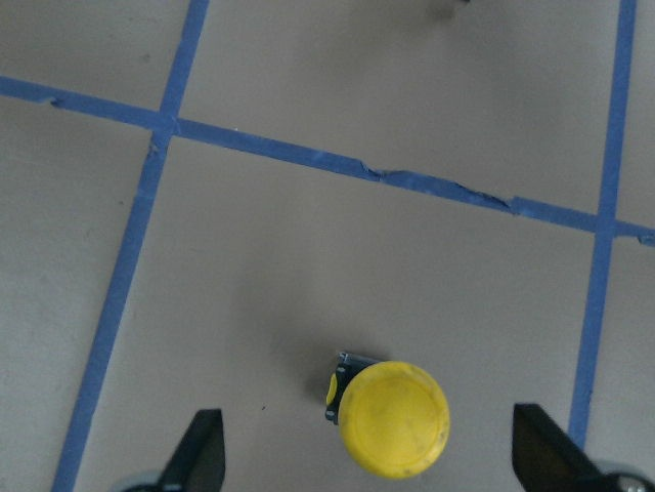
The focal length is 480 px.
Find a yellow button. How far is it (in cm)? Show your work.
Position in the image: (394, 417)
Endpoints: (339, 420), (448, 420)
Span in the image = 448 - 339 = 109 px
Actual span: about 3.9 cm
Depth = focal length * actual span / span in the image = 480 * 3.9 / 109 = 17.2 cm
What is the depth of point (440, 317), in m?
0.241
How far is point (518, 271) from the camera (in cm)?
24.7
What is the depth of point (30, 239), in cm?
23.6
